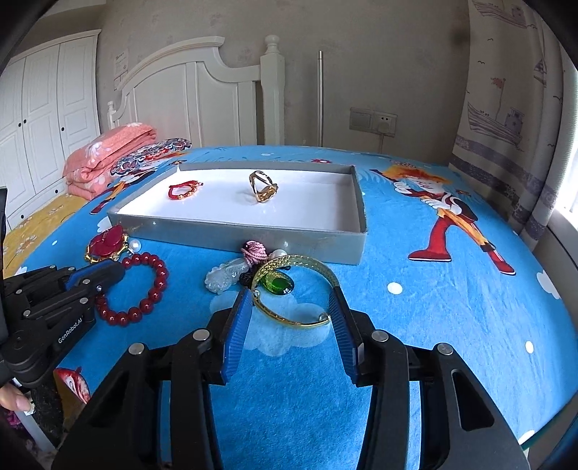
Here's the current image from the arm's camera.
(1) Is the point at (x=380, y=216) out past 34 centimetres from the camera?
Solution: No.
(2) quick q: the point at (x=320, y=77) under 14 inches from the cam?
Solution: No.
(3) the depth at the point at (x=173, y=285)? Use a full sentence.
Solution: Looking through the camera, the point at (x=173, y=285) is about 16.2 centimetres away.
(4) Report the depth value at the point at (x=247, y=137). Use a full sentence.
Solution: The range from the camera to the point at (x=247, y=137) is 88.1 centimetres.
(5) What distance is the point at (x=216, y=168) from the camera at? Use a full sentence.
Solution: The range from the camera to the point at (x=216, y=168) is 33.2 centimetres.
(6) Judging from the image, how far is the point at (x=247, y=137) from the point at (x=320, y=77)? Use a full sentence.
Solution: The distance separating the point at (x=247, y=137) and the point at (x=320, y=77) is roughly 41.2 centimetres.
